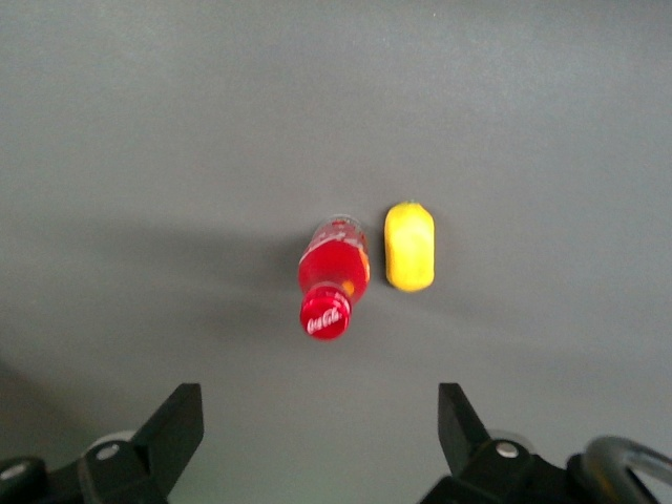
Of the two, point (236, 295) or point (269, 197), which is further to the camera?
point (236, 295)

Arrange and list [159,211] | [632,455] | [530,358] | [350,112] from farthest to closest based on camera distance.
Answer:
[530,358] > [159,211] > [350,112] > [632,455]

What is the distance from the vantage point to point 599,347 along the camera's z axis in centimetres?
41.9

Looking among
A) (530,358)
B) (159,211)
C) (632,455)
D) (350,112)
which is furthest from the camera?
(530,358)

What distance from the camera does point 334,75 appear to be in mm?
358

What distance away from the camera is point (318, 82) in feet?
1.180

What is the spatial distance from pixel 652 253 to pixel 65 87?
0.578 metres

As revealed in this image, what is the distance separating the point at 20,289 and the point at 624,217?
24.13 inches

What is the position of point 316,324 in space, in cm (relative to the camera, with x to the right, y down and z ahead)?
(-1.3, 3.9, 22.0)

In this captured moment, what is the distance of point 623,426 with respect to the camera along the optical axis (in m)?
0.443

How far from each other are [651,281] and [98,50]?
1.862ft

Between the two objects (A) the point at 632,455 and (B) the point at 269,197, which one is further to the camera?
(B) the point at 269,197

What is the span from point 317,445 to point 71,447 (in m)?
0.291

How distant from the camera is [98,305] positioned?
423 mm

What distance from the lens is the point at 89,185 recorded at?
0.390 metres

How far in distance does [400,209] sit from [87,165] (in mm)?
300

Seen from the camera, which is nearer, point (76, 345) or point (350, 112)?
point (350, 112)

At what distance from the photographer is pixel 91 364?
442 millimetres

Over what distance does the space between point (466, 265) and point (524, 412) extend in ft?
0.609

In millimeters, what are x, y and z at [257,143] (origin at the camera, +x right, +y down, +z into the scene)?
(-77, -101, 375)

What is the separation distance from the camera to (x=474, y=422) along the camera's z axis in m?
0.108

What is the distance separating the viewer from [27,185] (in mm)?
392

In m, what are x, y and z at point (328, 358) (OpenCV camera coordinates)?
(-0.014, 0.113, 0.432)
